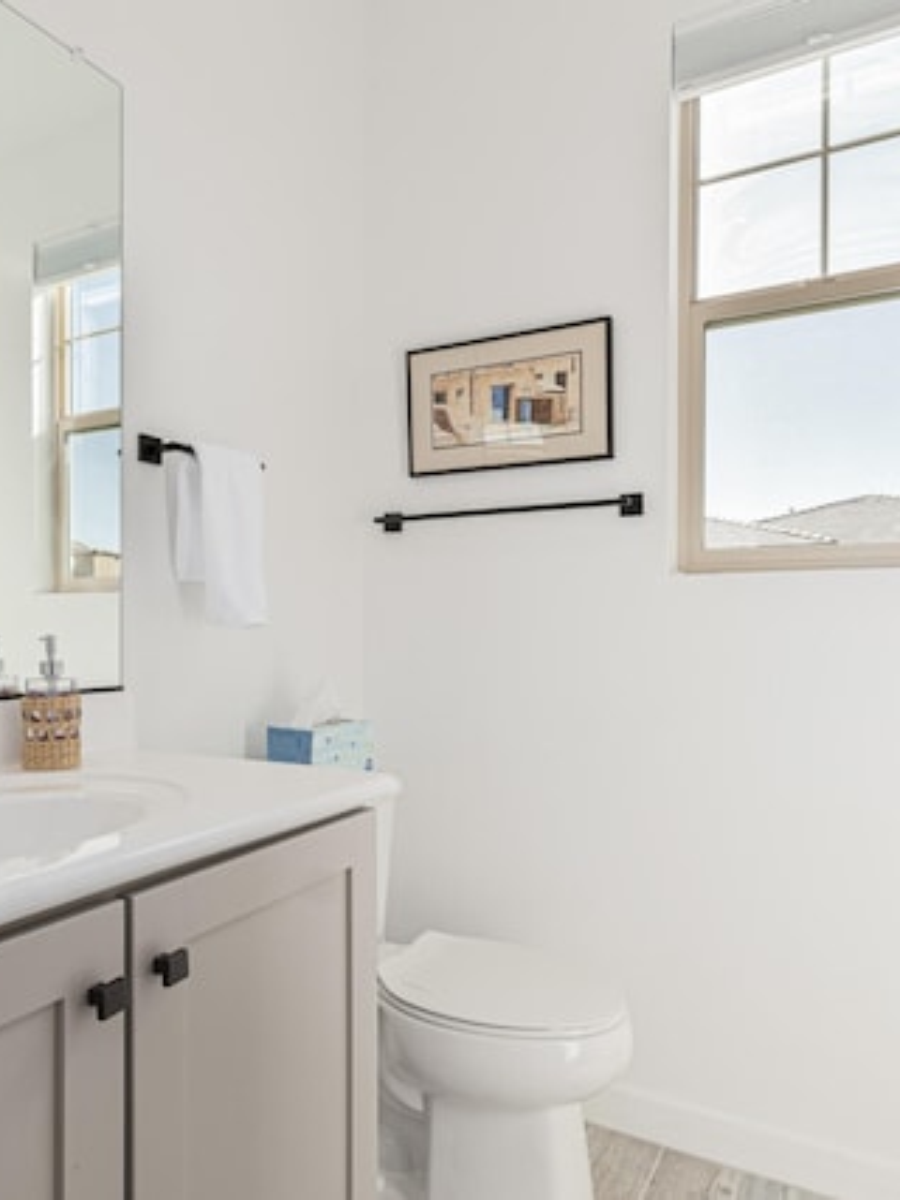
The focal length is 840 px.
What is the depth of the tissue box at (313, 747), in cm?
180.1
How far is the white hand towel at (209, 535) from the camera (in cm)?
159.4
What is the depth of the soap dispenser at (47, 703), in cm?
128.7
